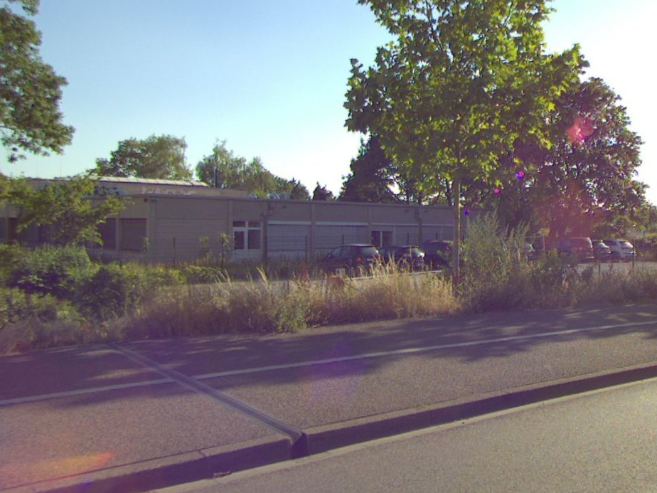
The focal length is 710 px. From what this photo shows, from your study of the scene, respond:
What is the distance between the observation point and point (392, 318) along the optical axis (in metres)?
10.5

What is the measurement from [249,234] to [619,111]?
32.6m

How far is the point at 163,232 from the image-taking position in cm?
4105

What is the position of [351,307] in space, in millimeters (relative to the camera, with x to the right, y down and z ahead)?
(364, 870, 10513)

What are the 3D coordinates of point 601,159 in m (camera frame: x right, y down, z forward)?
(21.25, -6.50, 53.03)

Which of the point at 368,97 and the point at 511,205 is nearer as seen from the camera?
the point at 368,97

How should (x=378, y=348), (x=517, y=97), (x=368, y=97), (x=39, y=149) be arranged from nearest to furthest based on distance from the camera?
1. (x=378, y=348)
2. (x=517, y=97)
3. (x=368, y=97)
4. (x=39, y=149)

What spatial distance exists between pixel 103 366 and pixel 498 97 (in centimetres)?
740

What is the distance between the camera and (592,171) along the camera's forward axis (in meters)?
52.2

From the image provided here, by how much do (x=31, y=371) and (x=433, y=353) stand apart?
4048 mm

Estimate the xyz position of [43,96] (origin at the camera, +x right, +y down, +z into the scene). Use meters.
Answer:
(-11.85, -6.08, 31.13)

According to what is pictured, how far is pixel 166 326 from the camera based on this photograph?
917 cm

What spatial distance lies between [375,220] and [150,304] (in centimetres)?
4084

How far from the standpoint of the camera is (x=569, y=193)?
53.7 m

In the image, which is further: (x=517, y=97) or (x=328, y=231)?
(x=328, y=231)

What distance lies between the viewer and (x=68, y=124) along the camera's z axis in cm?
3405

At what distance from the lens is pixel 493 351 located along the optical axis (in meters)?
8.12

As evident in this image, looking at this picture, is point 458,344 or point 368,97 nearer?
point 458,344

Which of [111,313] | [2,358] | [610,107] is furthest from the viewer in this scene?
[610,107]

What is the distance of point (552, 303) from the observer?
12.5m

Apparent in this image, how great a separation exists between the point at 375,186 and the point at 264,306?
6090 cm

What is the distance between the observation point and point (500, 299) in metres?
12.4

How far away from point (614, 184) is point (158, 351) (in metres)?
50.4
